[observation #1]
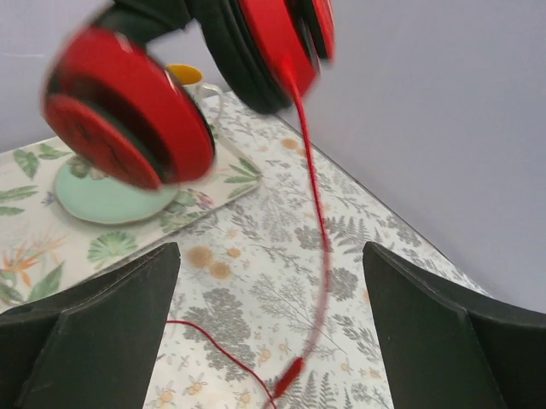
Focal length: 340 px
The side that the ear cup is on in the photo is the left.
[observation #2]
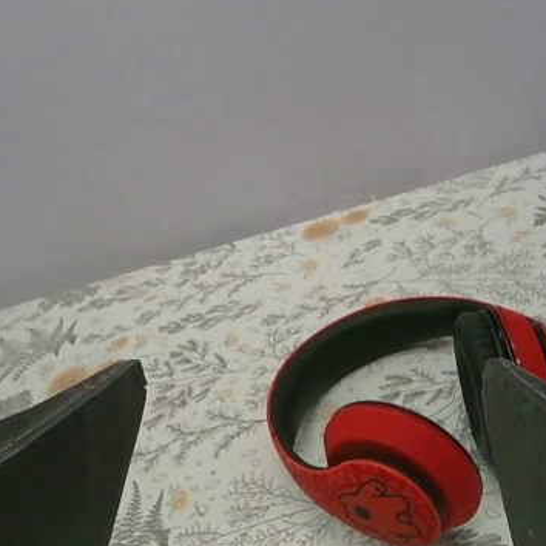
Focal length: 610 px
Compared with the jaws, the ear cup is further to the right in the image.
